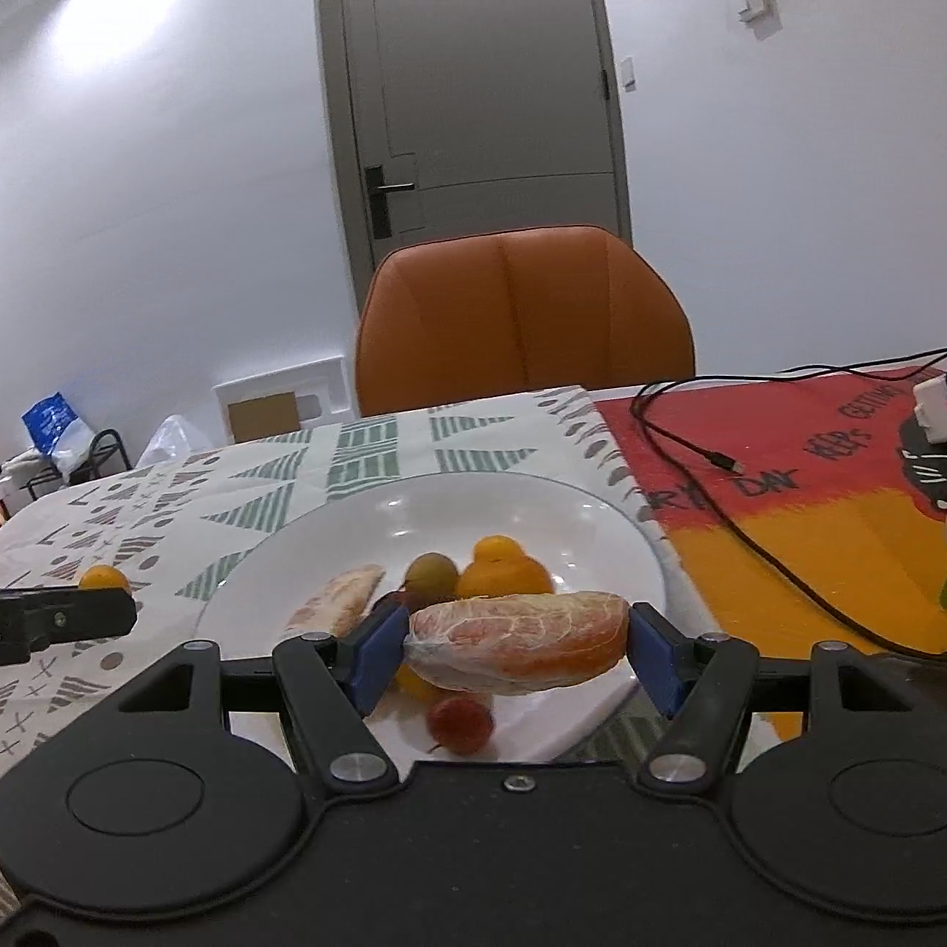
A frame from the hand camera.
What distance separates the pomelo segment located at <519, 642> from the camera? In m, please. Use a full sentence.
The depth of the pomelo segment located at <519, 642> is 0.121 meters.
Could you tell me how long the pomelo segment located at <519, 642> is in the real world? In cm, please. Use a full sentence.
Taking its longest dimension, the pomelo segment located at <519, 642> measures about 5.3 centimeters.
